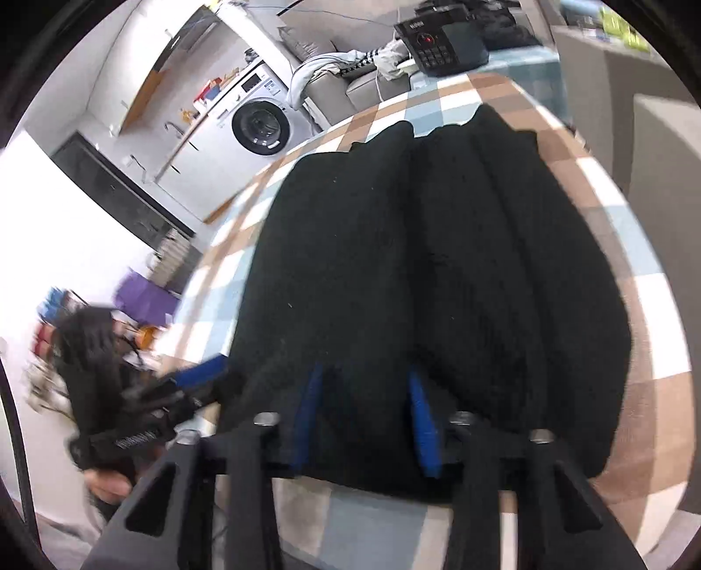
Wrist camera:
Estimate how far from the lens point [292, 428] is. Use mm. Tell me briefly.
Point [292, 428] lies at roughly 71mm from the camera.

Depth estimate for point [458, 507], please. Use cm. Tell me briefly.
The camera is separated from point [458, 507] by 4.3cm.

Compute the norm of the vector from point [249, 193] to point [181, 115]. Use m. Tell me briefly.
The vector from point [249, 193] to point [181, 115] has a length of 2.575m.

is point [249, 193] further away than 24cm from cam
Yes

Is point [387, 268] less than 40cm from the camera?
Yes

